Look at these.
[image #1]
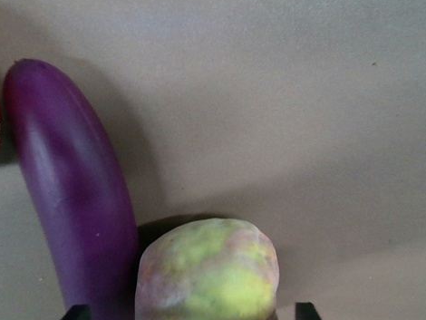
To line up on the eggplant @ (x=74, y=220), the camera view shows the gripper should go up.
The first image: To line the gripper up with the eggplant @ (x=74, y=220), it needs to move 0.05 metres to the left.
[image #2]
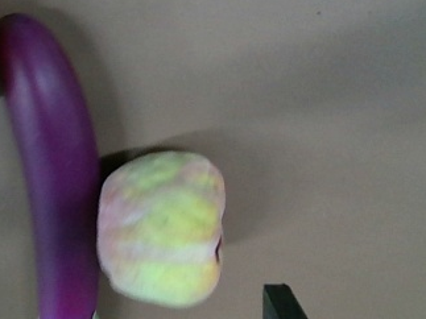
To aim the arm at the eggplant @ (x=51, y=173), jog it 0.04 metres to the left and 0.02 metres up.
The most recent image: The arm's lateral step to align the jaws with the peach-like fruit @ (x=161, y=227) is 0.02 metres to the right.
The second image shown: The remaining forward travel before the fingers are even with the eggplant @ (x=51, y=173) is 0.09 metres.
